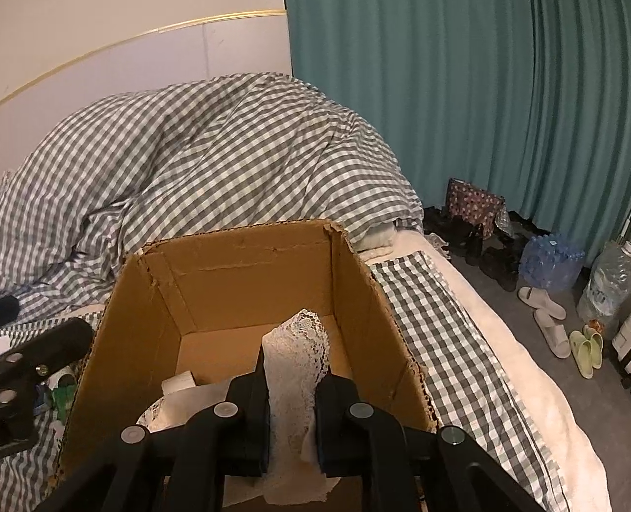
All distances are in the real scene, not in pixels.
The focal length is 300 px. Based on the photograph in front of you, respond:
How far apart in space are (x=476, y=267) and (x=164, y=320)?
4.937ft

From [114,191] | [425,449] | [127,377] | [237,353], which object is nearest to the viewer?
[425,449]

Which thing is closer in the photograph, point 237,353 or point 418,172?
point 237,353

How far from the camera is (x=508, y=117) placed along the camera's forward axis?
1447mm

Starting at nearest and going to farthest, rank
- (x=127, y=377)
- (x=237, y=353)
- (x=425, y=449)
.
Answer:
(x=425, y=449)
(x=127, y=377)
(x=237, y=353)

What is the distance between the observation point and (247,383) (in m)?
0.092

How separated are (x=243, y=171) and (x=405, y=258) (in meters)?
0.276

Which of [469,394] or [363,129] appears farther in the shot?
[363,129]

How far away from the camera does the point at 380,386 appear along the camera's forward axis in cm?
21.7

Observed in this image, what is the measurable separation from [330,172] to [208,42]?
3.157 feet

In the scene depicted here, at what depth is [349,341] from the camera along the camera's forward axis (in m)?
0.318

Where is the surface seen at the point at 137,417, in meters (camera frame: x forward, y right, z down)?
(0.209, -0.159, 0.145)

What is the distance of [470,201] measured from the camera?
1614mm

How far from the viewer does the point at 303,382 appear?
0.099m

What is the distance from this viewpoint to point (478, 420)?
0.801 ft

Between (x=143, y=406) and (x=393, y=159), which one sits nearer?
(x=143, y=406)

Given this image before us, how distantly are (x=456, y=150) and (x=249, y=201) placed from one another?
1572mm

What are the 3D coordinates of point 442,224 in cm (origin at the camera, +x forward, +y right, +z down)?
(159.1, 71.4, -18.5)

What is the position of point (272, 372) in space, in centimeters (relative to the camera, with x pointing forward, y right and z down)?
(10.0, -1.5, 4.1)

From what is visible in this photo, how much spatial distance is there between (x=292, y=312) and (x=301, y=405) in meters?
0.282

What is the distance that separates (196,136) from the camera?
0.425 metres

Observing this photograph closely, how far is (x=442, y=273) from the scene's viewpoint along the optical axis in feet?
1.435

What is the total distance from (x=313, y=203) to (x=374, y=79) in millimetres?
1105
